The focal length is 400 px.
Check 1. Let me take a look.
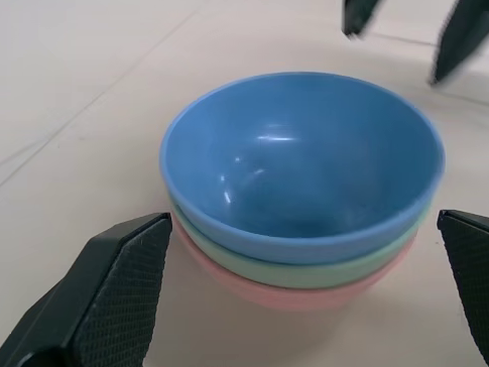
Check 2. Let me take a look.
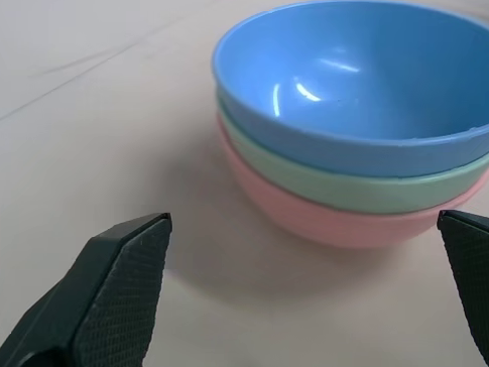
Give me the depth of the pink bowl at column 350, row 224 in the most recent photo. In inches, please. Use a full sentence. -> Seen from the camera, the pink bowl at column 350, row 224 in the most recent photo lies at a depth of 6 inches.
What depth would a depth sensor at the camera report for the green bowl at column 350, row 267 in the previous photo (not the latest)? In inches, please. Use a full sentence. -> The camera is separated from the green bowl at column 350, row 267 in the previous photo (not the latest) by 6 inches.
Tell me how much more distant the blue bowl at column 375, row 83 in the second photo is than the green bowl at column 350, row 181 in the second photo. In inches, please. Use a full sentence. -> Seen from the camera, the blue bowl at column 375, row 83 in the second photo lies further off than the green bowl at column 350, row 181 in the second photo by about 3 inches.
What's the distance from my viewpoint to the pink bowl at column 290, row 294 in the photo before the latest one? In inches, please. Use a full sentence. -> The camera sees the pink bowl at column 290, row 294 in the photo before the latest one at a depth of 6 inches.
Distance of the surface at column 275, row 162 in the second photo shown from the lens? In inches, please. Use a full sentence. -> From the lens, the surface at column 275, row 162 in the second photo shown is about 6 inches away.
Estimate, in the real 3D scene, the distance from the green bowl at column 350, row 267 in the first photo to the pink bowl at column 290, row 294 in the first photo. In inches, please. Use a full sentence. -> The distance of the green bowl at column 350, row 267 in the first photo from the pink bowl at column 290, row 294 in the first photo is about 1 inch.
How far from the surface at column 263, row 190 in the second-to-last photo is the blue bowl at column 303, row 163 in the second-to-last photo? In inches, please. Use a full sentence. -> The blue bowl at column 303, row 163 in the second-to-last photo and the surface at column 263, row 190 in the second-to-last photo are 1 inch apart.
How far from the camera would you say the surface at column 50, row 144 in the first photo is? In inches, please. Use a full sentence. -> The surface at column 50, row 144 in the first photo is at a depth of 13 inches.
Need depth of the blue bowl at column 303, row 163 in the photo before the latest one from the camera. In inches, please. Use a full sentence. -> The camera's distance to the blue bowl at column 303, row 163 in the photo before the latest one comes out to 10 inches.
